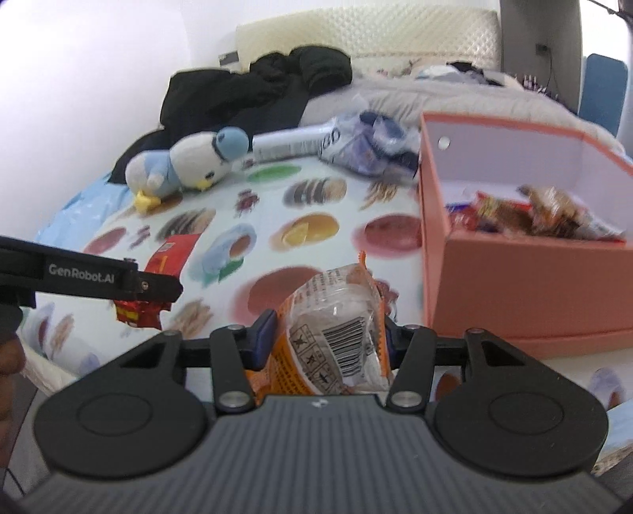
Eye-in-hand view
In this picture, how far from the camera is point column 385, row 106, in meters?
Roughly 0.670 meters
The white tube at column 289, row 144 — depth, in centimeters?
Roughly 58.1 centimeters
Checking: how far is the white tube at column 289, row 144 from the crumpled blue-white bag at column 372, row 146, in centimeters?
Roughly 20.7 centimeters
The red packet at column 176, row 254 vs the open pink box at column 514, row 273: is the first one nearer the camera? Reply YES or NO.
NO
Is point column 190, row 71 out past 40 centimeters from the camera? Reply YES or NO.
YES
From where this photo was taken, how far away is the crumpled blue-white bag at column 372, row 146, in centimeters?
Roughly 44.5 centimeters
